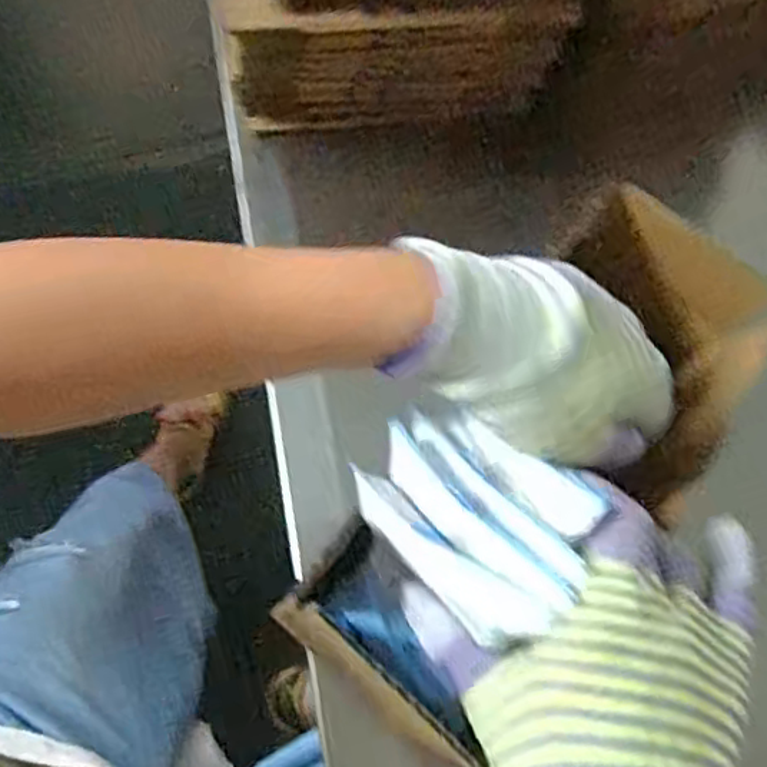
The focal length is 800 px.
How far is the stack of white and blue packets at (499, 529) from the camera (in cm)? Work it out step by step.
Edge pixels: (353, 472), (584, 581)
Actual span ≈ 9.3 cm
Apparent span = √((584 − 353)² + (581 − 472)²) = 255 px
Distance = focal length × actual span ÷ apparent span = 800 × 9.3 ÷ 255 = 29.2 cm
